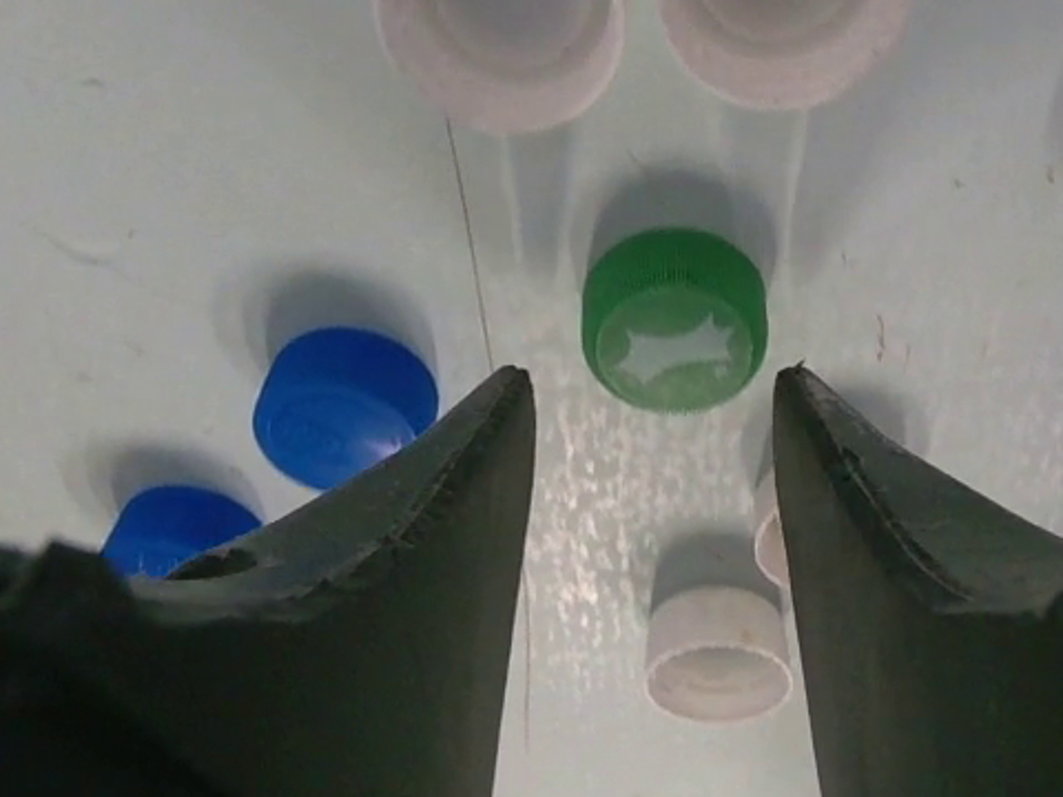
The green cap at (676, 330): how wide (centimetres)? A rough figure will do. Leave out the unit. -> 3
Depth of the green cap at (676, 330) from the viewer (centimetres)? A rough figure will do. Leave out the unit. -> 15
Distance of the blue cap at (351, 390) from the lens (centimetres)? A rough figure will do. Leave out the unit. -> 16
